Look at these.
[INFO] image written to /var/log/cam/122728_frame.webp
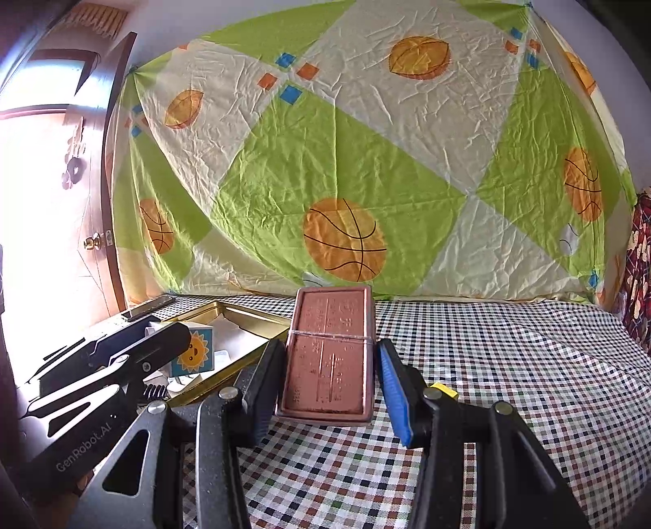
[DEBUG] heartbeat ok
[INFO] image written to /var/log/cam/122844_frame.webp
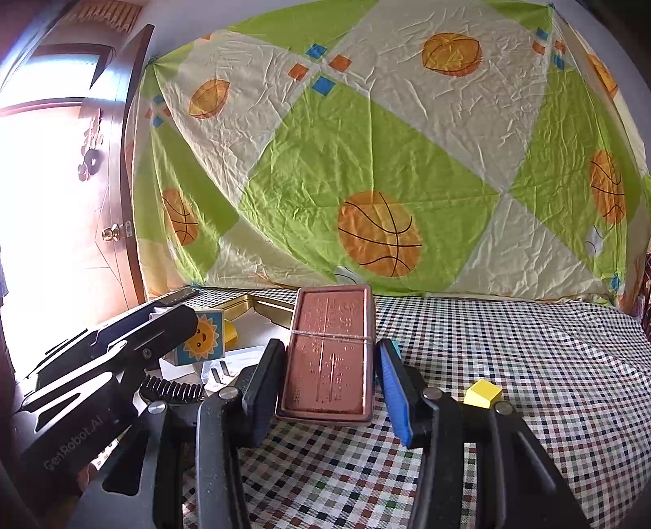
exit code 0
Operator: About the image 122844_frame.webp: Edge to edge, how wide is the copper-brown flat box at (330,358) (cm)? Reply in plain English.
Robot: To fit around the copper-brown flat box at (330,358), the fingers should spread 4.1 centimeters.
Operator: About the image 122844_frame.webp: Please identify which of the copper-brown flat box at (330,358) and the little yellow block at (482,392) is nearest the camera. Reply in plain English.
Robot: Looking at the copper-brown flat box at (330,358) and the little yellow block at (482,392), what sits nearer the lens is the copper-brown flat box.
